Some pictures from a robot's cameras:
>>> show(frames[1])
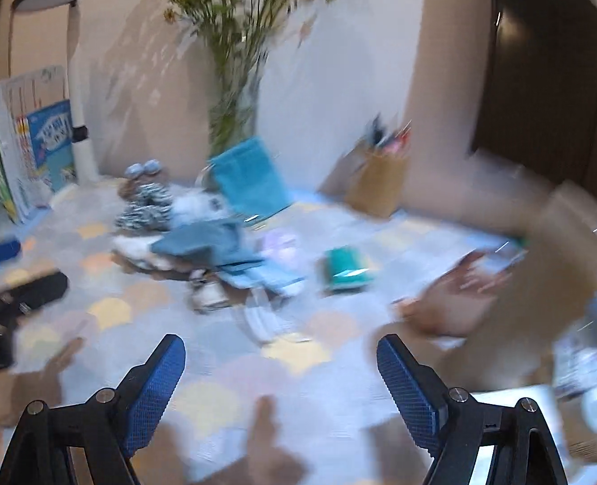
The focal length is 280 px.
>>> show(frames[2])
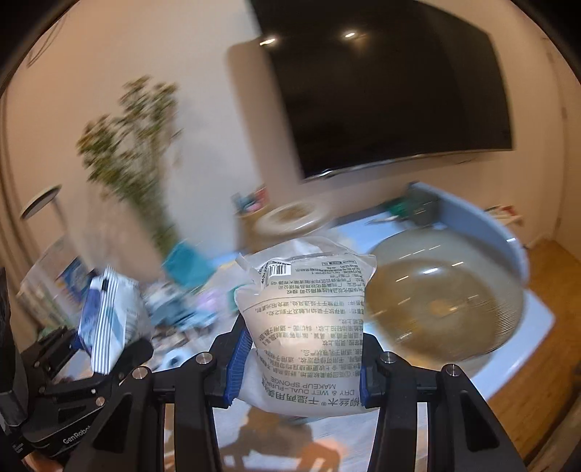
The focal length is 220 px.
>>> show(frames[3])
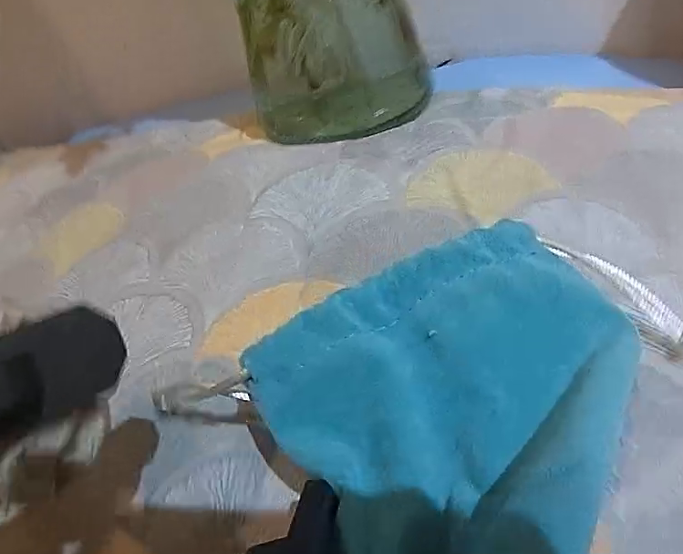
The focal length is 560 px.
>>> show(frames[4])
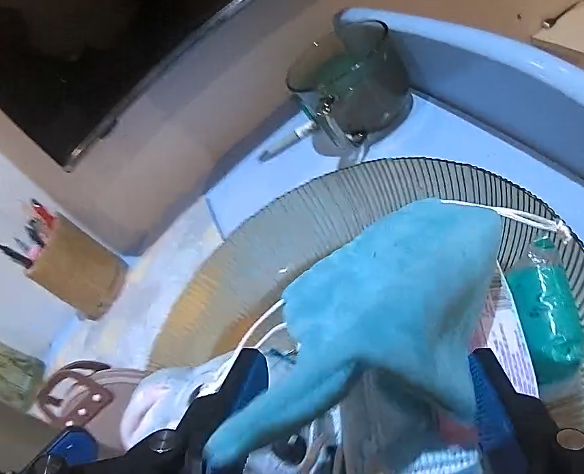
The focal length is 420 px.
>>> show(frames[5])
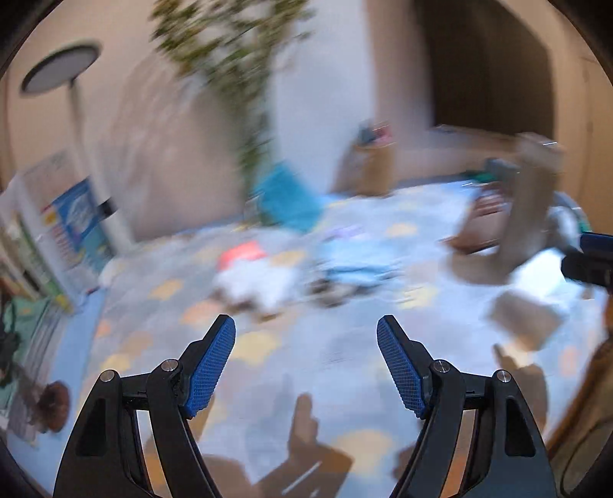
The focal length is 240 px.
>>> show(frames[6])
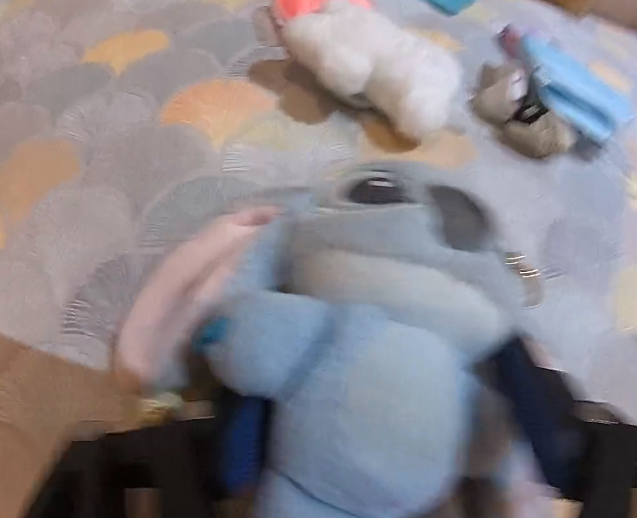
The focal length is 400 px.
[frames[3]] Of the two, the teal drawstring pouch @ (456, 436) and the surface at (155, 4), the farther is the surface at (155, 4).
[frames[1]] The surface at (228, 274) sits 24.6 cm from the camera.
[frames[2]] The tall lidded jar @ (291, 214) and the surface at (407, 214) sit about 39.2 cm from each other.
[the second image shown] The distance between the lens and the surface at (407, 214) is 48.2 cm.
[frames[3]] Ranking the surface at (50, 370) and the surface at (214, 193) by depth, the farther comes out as the surface at (214, 193).
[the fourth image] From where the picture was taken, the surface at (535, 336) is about 13.8 cm away.
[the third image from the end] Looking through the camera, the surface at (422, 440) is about 13.4 cm away.
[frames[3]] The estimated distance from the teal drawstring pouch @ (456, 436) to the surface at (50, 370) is 7.9 cm.
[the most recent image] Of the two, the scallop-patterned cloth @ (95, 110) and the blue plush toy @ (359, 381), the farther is the scallop-patterned cloth.
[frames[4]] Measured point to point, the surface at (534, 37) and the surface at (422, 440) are 72.6 cm apart.
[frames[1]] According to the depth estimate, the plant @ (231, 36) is 29.8 cm from the camera.
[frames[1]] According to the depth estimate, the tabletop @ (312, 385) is 20.3 cm from the camera.
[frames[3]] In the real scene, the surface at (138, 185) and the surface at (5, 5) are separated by 20.6 cm, point to point.
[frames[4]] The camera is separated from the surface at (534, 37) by 58.6 cm.
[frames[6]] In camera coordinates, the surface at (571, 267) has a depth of 15.0 cm.
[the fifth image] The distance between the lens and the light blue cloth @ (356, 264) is 26.8 cm.
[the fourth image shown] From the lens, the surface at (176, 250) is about 45.7 cm away.
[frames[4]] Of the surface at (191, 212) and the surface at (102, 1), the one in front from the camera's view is the surface at (102, 1).
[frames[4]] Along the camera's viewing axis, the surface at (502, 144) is 28.8 cm out.
